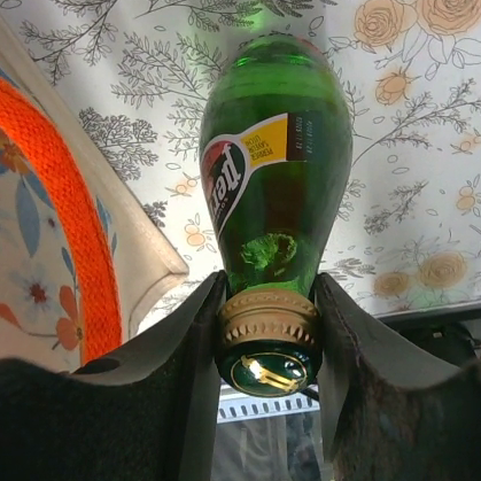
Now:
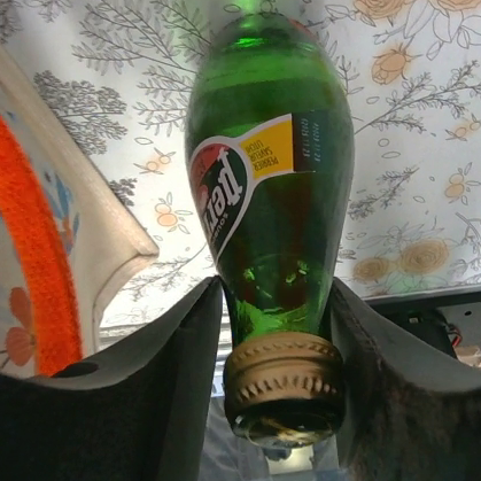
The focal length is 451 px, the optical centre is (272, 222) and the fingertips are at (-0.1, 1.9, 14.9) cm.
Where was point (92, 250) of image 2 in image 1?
[128, 268]
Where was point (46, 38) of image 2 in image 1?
[89, 79]
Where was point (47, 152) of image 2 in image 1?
[89, 178]
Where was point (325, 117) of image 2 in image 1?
[319, 117]
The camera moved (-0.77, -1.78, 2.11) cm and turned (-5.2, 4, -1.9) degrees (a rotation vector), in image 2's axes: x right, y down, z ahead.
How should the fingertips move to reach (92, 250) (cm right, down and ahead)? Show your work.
In image 1: (128, 268)
Lens distortion: small
With the camera's turn undone = (128, 268) rotated by (5.2, -4, 1.9) degrees = (92, 222)
Shift in y = 222 − 250 = -28 px
Pixels from centre = 222 − 222 = 0 px
Depth = (focal length × move down − pixels from centre × move ahead) / shift = (451 × (-1.78) − 0 × 2.11) / (-28) = (-802.78 − 0) / (-28) = -802.78 / (-28) = 28.7 cm
Right of the camera = (x − centre x) × depth / focal length = (92 − 272) × 28.7 / 451 = -11.5 cm
Down from the camera = (y − centre y) × depth / focal length = (250 − 222) × 28.7 / 451 = 1.8 cm
From the fingertips = (right, down, depth) − fingertips = (-11.5, 1.8, 28.7) − (-0.1, 1.9, 14.9) = (-11.4, -0.1, 13.8) cm
Between the fingers? no
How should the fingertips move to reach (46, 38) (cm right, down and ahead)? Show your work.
In image 1: (89, 79)
Lens distortion: small
With the camera's turn undone = (89, 79) rotated by (5.2, -4, 1.9) degrees = (50, 20)
Shift in y = 20 − 38 = -18 px
Pixels from centre = 20 − 222 = -202 px
Depth = (focal length × move down − pixels from centre × move ahead) / shift = (451 × (-1.78) − (-202) × 2.11) / (-18) = (-802.78 − (-426.22)) / (-18) = -376.56 / (-18) = 20.9 cm
Right of the camera = (x − centre x) × depth / focal length = (46 − 272) × 20.9 / 451 = -10.5 cm
Down from the camera = (y − centre y) × depth / focal length = (38 − 222) × 20.9 / 451 = -8.5 cm
From the fingertips = (right, down, depth) − fingertips = (-10.5, -8.5, 20.9) − (-0.1, 1.9, 14.9) = (-10.4, -10.4, 6.0) cm
Between the fingers? no
